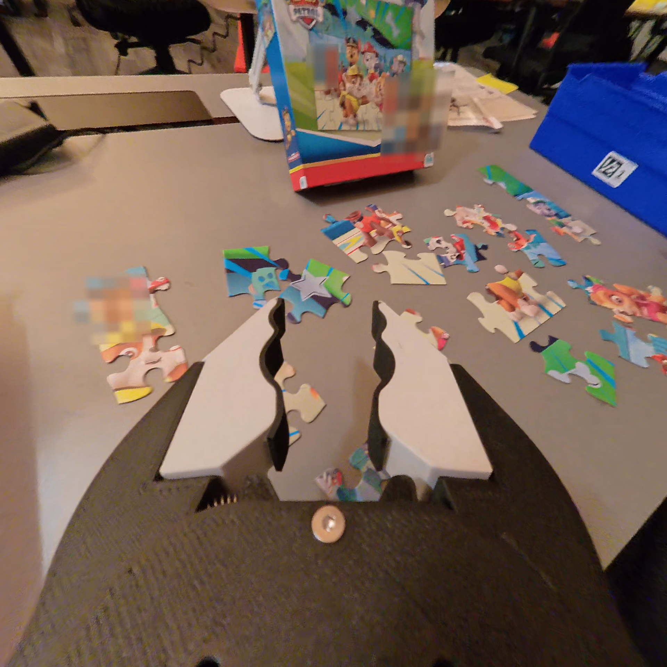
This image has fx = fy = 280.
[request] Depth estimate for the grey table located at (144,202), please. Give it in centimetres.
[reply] The camera is 29 centimeters from the grey table located at (144,202).
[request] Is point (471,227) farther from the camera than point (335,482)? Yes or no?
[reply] yes
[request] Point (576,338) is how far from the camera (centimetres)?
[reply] Maybe 26 centimeters.
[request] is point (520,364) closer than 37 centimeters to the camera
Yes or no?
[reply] yes
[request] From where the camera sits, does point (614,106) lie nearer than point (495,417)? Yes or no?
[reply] no
